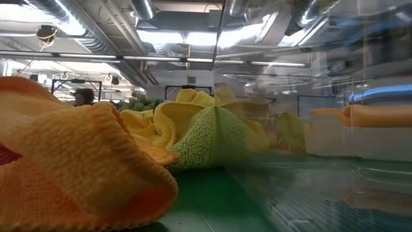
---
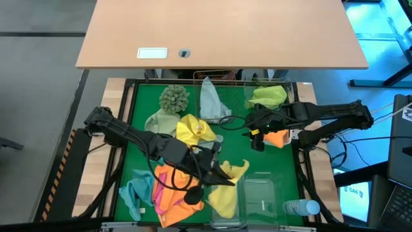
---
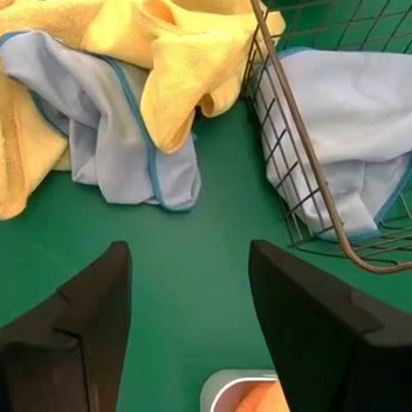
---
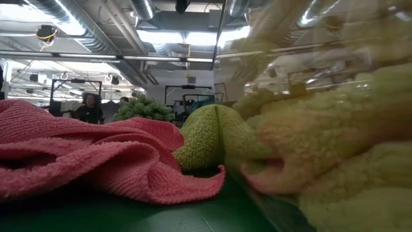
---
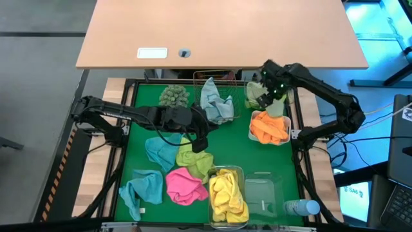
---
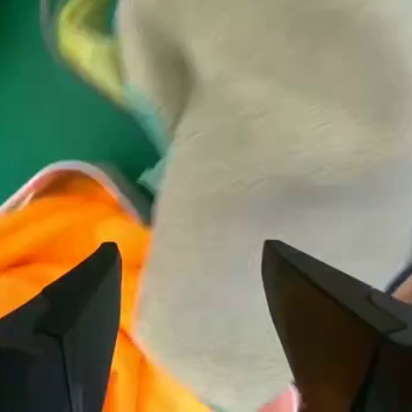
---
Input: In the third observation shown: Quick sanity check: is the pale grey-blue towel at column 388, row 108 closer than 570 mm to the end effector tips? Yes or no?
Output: Yes.
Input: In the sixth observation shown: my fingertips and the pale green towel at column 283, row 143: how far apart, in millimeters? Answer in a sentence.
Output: The straight-line distance between the gripper tips and the pale green towel at column 283, row 143 is 73 mm.
